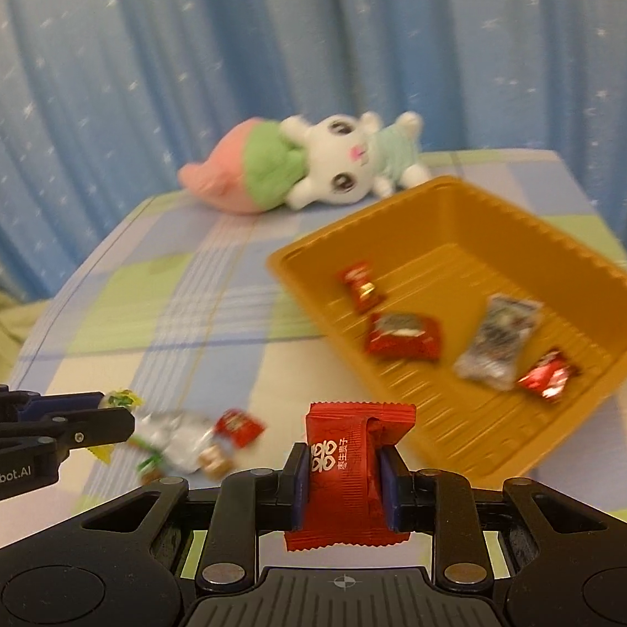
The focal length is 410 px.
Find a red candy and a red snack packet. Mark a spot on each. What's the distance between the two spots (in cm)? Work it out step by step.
Red candy: pixel (242, 428), depth ≈ 30.9 cm
Red snack packet: pixel (346, 432), depth ≈ 13.8 cm
Offset in the image plane ≈ 8.4 cm
Depth offset = 30.9 − 13.8 = 17.1 cm
Straight-line distance = √(offset in the image plane² + depth offset²) = √(8.4² + 17.1²) = 19.1 cm
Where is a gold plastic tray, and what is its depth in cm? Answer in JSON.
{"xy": [444, 243], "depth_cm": 41.8}
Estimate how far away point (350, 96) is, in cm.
60.7
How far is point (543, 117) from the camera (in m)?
0.558
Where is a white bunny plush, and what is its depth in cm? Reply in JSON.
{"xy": [355, 156], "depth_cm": 48.0}
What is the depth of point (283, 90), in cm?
68.1
